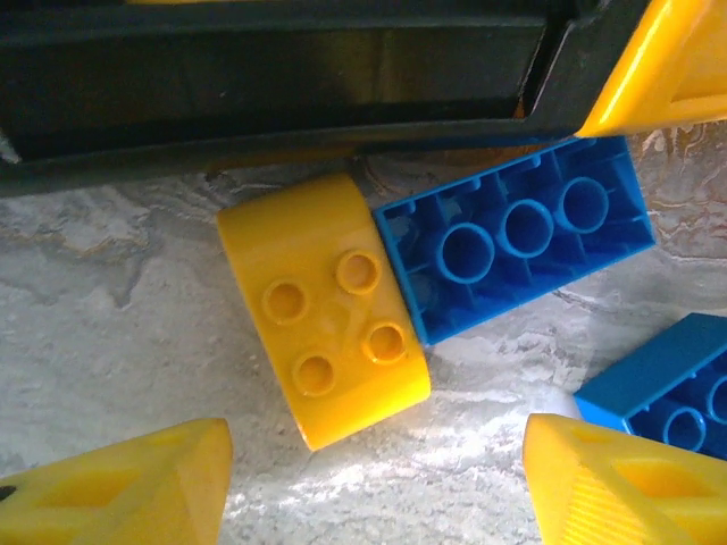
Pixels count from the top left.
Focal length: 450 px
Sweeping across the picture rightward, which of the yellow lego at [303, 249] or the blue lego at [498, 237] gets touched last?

the blue lego

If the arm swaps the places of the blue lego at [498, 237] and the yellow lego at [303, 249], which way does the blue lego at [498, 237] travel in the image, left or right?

left

